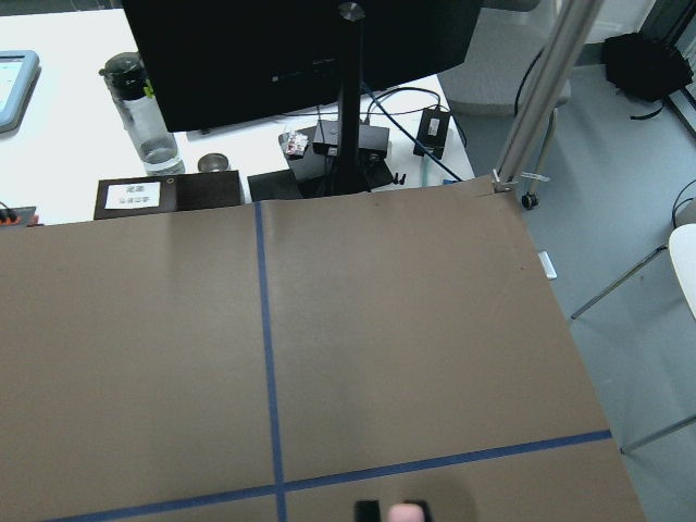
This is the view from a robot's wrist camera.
Pixel <40, 101> or pixel <326, 389>, farther from camera?
Pixel <40, 101>
Pixel <418, 469> or pixel <660, 448>, farther from camera?
Pixel <660, 448>
Pixel <662, 486> or pixel <518, 328>, farther from camera?
Pixel <662, 486>
What's the camera's distance to pixel <9, 383>? In inches, please.
23.9 in
How far off is pixel <40, 101> from pixel <9, 383>? In inches, please.
25.4 in
Compute the norm of the vector from pixel <326, 389> to pixel <660, 448>. In inches, please.
50.9 in
Based on this photo, what's the distance between pixel <518, 328> and pixel <662, 486>? In inches, please.
43.4 in
